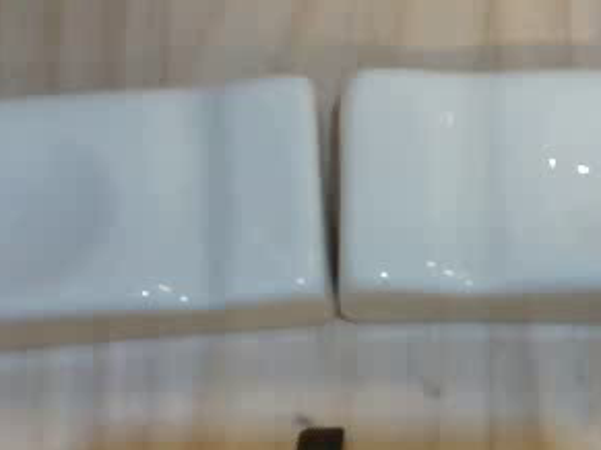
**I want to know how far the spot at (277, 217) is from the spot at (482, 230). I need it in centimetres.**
3.5 cm

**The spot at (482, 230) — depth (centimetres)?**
21.2 cm

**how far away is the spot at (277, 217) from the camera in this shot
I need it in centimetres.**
21.7 cm

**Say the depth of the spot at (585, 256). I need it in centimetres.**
20.9 cm

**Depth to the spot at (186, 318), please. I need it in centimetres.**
22.0 cm

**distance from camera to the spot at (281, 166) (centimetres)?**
22.0 cm

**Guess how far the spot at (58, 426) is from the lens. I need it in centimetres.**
23.2 cm

